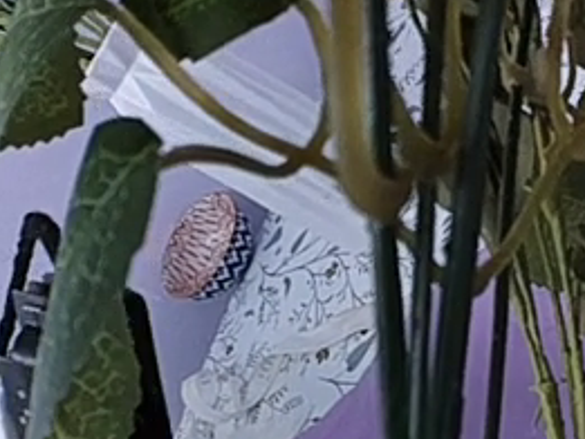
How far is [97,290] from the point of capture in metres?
0.086

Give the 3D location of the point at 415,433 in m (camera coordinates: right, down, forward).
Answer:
(0.015, 0.026, 0.090)

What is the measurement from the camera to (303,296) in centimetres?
61.8

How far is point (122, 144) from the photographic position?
0.089m

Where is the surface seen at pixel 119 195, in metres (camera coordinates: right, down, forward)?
(-0.020, -0.003, 0.087)

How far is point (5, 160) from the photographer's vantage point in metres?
0.745

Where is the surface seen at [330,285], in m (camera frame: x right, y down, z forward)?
(0.030, 0.051, 0.589)

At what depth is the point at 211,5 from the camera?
0.301 feet

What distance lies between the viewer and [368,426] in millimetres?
444

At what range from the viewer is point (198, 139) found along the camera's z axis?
0.484 meters

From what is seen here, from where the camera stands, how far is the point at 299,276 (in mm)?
647

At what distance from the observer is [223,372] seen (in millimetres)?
693
